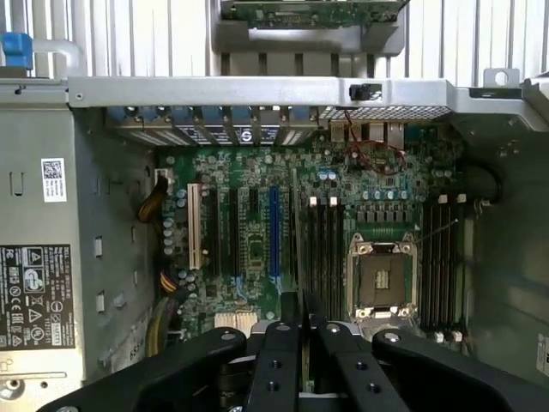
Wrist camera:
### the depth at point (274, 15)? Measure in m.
0.303 m

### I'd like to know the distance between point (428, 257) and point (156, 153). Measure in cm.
31.1 cm

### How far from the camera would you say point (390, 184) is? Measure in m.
0.361 m

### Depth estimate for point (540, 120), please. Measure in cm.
22.7 cm

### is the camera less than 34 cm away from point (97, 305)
Yes

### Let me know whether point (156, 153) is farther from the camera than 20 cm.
Yes

